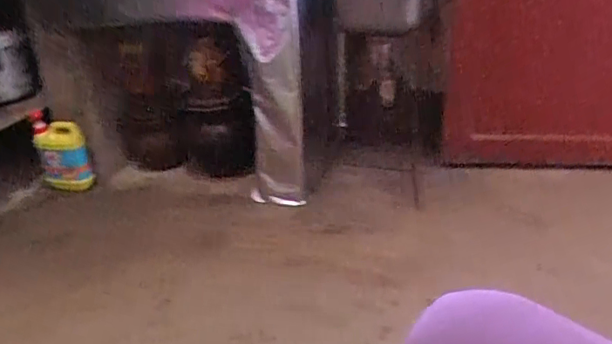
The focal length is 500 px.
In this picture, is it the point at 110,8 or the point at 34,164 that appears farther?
the point at 34,164

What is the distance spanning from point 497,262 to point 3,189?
1292mm

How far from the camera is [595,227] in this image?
135.0cm

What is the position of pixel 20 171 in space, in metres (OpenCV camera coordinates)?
(-0.761, -0.001, 1.334)

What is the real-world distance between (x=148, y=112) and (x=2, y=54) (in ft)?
1.31

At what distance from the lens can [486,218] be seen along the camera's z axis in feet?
4.25

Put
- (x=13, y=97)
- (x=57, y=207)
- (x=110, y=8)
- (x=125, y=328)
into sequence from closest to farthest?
(x=125, y=328) → (x=110, y=8) → (x=13, y=97) → (x=57, y=207)

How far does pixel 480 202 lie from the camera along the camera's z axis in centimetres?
132.5

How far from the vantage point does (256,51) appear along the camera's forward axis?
1.08 metres

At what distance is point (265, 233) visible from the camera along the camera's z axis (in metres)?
1.28

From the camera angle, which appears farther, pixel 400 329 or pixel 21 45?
pixel 21 45

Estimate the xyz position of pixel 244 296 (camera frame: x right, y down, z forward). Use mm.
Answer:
(-133, 269, 1086)

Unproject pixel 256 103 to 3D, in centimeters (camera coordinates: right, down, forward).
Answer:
(-11.9, -16.5, 120.7)

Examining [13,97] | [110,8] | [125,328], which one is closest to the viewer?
[125,328]

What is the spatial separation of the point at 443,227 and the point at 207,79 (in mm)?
686

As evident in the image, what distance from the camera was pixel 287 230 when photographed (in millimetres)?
1277

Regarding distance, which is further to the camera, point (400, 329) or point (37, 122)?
point (37, 122)

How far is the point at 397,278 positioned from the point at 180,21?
2.419 ft

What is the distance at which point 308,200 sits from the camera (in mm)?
1336

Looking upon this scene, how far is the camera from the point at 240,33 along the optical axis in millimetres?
1054

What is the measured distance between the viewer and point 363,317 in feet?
3.41

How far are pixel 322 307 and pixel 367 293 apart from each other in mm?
107

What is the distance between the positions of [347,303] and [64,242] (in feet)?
2.76
